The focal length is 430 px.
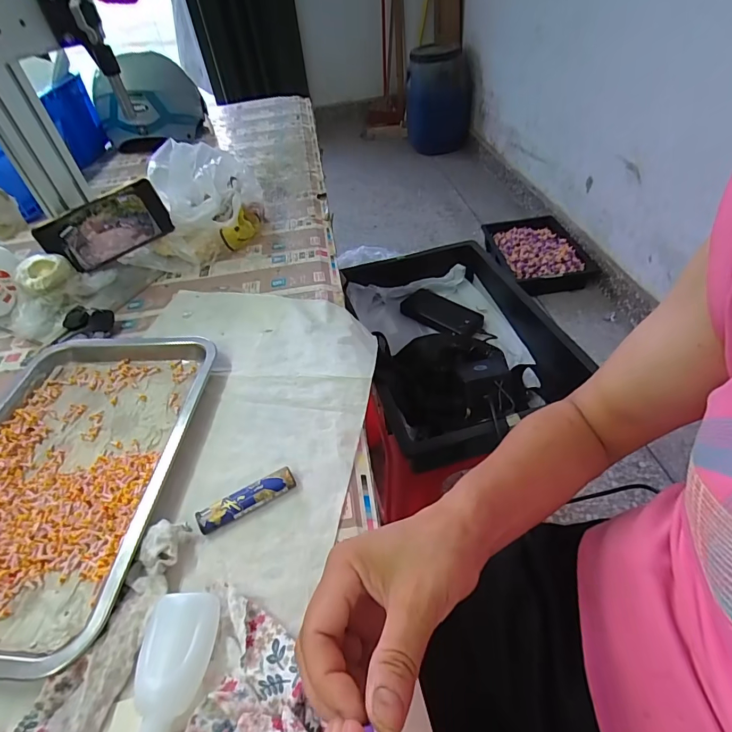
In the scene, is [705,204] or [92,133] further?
[705,204]

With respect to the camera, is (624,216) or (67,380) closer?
(67,380)

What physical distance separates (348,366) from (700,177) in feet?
3.966

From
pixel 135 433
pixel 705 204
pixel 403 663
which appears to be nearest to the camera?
pixel 403 663

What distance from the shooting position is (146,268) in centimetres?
59.7

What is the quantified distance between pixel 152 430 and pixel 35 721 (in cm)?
22.0

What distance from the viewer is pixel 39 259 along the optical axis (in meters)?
0.538

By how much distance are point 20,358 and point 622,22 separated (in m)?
1.272

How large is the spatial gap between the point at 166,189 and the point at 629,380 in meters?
0.664

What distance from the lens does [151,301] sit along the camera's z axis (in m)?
0.564

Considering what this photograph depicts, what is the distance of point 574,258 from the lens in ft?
5.062

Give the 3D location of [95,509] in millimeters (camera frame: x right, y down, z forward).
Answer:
(-221, 117, 349)

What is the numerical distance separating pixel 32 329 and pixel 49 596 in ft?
1.110

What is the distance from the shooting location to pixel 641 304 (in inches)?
52.12

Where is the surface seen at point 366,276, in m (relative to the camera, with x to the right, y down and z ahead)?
(0.002, -0.174, 0.833)

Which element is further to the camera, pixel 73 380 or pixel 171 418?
pixel 73 380

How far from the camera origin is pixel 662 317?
0.294 metres

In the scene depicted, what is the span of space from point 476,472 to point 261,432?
20.2 centimetres

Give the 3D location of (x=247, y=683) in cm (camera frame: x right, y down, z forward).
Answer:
(-7.2, 19.2, 25.9)

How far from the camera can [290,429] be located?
15.92 inches

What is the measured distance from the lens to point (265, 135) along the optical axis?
97.7cm

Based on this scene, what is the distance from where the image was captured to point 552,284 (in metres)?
1.525

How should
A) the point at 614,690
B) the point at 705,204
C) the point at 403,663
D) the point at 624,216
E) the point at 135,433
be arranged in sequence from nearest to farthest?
the point at 403,663
the point at 614,690
the point at 135,433
the point at 705,204
the point at 624,216
